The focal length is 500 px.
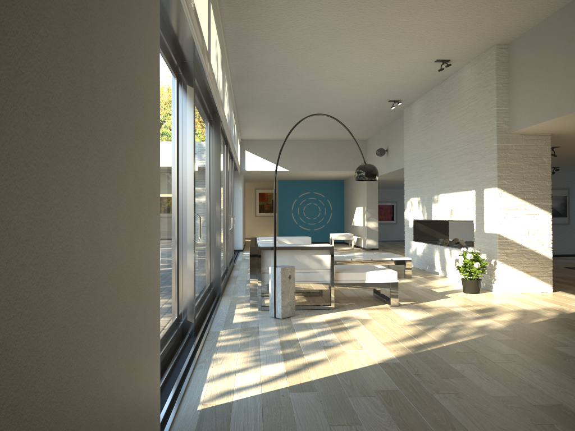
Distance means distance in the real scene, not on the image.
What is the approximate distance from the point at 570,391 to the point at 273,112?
814 centimetres

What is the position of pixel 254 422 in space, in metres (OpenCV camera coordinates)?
(-0.15, 0.98, 2.30)

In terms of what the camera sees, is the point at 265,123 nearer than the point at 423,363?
No

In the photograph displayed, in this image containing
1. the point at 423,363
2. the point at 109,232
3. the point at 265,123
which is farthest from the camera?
the point at 265,123

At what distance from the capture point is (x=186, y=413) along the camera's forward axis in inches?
94.7

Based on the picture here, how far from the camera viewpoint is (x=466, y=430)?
2194 mm

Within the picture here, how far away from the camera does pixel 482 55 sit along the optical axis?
6.44 meters

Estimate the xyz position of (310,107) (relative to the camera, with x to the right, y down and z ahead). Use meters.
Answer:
(0.44, -1.96, 9.60)

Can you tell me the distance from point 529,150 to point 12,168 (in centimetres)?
635

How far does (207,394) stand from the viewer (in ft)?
8.73

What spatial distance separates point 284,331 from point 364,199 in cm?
1027

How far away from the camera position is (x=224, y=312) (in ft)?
16.2

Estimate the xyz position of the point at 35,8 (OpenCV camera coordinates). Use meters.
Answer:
(-0.45, -0.36, 0.89)

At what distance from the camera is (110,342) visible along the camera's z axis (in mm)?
1353

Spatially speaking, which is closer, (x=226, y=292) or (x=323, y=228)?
(x=226, y=292)

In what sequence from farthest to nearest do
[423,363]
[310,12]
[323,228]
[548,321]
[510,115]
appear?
[323,228] > [510,115] > [310,12] > [548,321] > [423,363]

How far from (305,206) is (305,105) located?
26.0 ft

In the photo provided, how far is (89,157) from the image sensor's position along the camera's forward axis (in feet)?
3.90

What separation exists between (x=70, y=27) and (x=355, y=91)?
7.68 metres

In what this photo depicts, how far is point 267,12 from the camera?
5.13 meters

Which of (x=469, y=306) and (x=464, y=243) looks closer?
(x=469, y=306)

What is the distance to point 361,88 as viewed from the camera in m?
8.18

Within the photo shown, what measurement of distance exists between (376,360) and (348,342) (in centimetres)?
49
